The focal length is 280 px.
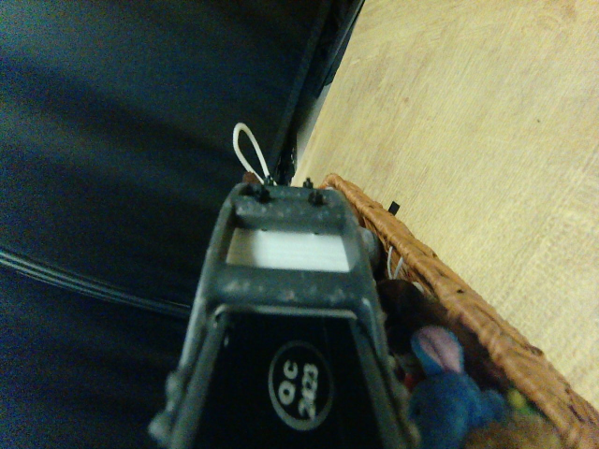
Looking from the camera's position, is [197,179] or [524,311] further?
[197,179]

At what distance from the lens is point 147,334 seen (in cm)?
61.8

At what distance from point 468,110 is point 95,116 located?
61.0 centimetres

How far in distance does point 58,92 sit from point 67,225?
267 mm

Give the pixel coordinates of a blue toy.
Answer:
(449,398)

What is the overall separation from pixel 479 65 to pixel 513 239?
160 millimetres

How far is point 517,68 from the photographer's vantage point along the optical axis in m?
0.185

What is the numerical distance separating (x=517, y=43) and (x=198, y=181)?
0.559 meters

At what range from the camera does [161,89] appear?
0.555m

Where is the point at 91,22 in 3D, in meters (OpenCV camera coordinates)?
(-0.329, -0.332, 0.501)

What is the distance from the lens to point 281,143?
0.639 meters

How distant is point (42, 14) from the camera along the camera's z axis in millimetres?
480

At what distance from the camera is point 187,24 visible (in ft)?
1.763

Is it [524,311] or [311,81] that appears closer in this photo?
[524,311]

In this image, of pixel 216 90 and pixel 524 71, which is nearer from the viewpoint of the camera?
pixel 524 71

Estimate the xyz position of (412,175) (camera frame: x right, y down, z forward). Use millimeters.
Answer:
(138, -24, 252)

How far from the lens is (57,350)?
552mm

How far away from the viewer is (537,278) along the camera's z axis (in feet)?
0.438
